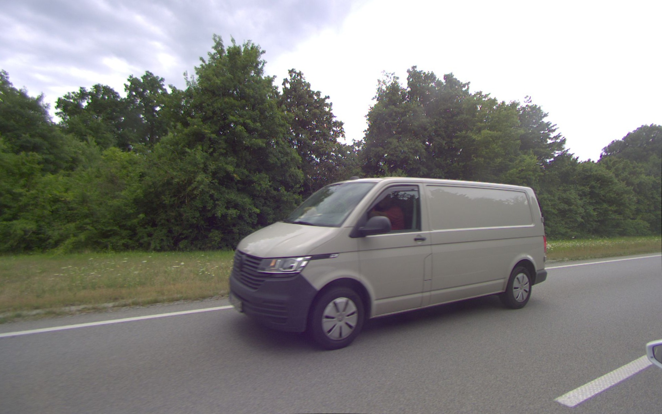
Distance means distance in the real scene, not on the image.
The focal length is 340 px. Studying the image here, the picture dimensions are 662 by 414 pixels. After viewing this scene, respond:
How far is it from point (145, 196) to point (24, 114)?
29.0m

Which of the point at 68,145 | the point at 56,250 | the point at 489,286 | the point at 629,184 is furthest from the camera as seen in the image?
the point at 68,145

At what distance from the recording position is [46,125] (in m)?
34.0

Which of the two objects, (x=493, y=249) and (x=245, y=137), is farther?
(x=245, y=137)

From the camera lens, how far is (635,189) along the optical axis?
3791 centimetres

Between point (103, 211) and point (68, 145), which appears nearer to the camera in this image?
point (103, 211)

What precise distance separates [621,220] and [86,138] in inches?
2692

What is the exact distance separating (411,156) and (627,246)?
44.4 ft

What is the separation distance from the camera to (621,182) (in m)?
37.3

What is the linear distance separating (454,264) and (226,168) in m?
15.2

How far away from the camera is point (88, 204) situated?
14.8 meters

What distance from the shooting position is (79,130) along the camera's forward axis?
49611 millimetres

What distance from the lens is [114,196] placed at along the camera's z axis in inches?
654

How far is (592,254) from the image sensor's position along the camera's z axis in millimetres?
12450

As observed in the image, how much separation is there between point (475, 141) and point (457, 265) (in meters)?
24.4

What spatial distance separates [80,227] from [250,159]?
27.0ft

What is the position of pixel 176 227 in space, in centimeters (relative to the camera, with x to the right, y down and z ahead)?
(-723, 79, 1563)

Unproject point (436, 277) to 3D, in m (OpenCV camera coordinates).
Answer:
(1.40, 0.89, 4.62)

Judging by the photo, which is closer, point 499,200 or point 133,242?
point 499,200

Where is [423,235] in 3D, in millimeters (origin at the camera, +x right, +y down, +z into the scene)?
(1152, 324, 4352)

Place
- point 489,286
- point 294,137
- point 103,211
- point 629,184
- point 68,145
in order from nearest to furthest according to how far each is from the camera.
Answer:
point 489,286, point 103,211, point 294,137, point 629,184, point 68,145

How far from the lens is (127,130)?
60.7 m

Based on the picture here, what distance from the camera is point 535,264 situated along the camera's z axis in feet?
18.5
